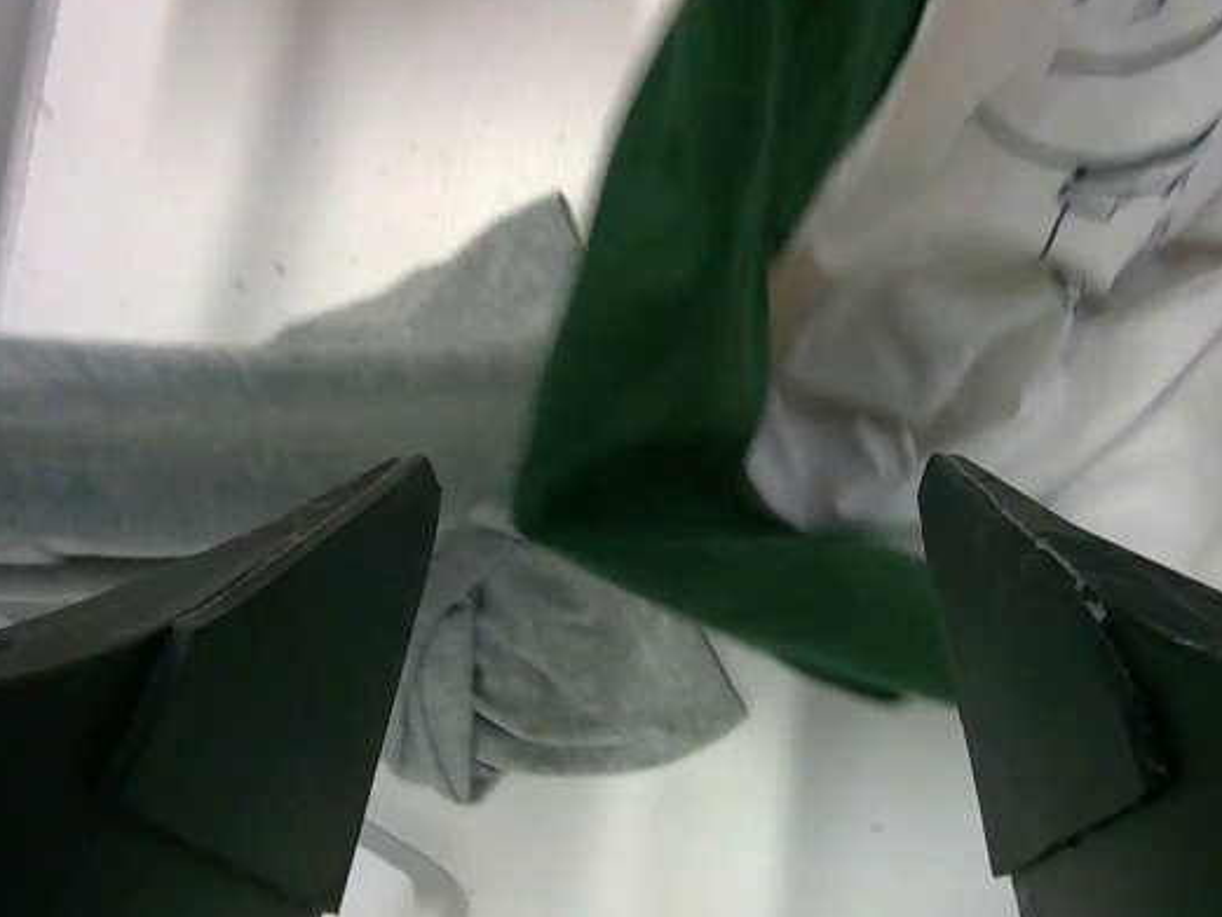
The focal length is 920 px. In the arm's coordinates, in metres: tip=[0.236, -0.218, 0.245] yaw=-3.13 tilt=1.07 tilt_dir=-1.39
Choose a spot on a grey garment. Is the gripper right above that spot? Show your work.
Grey garment: pixel (104, 458)
Going straight down, the gripper lands at: (852, 500)
Offset right in the picture ~ -0.117 m
Offset up in the picture ~ 0.006 m
Picture right, in the arm's axes = (cos(yaw), sin(yaw)) = (cos(-3.13), sin(-3.13)) = (-1.000, -0.012)
Picture up, in the arm's axes = (-sin(yaw), cos(yaw)) = (0.012, -1.000)
Move = offset right * picture right + offset up * picture up = -0.117 * (-1.000, -0.012) + 0.006 * (0.012, -1.000) = (0.117, -0.005) m
New position = tip + move = (0.236, -0.218) + (0.117, -0.005) = (0.353, -0.223) m
Length of the move = sqrt(0.117**2 + (-0.005)**2) = 0.117 m
Lined up (within 0.02 m)? 0.117 >= 0.02, so no
